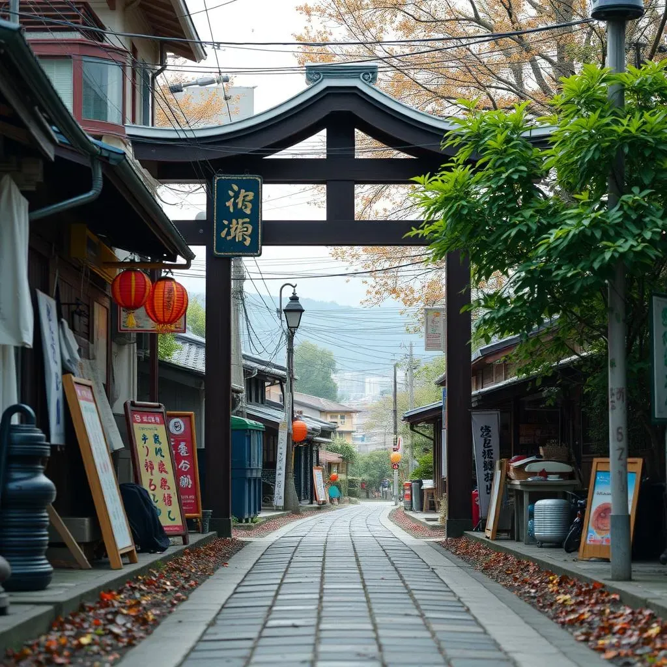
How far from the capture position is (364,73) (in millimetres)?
17516

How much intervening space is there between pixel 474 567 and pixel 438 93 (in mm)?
14859

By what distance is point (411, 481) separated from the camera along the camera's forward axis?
131 ft

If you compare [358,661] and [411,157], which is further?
[411,157]

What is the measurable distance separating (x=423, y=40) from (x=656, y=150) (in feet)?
20.0

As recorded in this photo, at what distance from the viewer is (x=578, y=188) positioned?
10547mm

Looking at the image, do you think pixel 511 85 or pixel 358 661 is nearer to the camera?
pixel 358 661

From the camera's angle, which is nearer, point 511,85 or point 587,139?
point 587,139

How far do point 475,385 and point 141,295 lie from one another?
16.0 meters

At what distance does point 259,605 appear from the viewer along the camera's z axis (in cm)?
896

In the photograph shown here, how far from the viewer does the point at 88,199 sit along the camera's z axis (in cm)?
966

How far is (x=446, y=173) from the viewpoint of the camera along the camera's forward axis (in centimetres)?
1177

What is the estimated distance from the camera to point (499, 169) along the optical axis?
1132 cm

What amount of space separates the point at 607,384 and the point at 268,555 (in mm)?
5378

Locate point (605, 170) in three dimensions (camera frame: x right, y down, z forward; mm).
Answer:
(2726, -1629, 10117)

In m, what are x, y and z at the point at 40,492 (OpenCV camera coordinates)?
(-2.31, 1.25, 7.95)

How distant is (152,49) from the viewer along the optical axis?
2216cm

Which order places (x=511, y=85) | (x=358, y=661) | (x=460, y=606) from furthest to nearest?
(x=511, y=85) > (x=460, y=606) > (x=358, y=661)

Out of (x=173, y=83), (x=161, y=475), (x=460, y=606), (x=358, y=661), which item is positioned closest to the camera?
(x=358, y=661)

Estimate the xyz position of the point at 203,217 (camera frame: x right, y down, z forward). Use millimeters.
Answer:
(-2517, -2239, 19547)

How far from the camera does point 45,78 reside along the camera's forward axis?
7168mm

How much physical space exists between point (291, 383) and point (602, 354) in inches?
753

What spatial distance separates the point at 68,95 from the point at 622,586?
544 inches
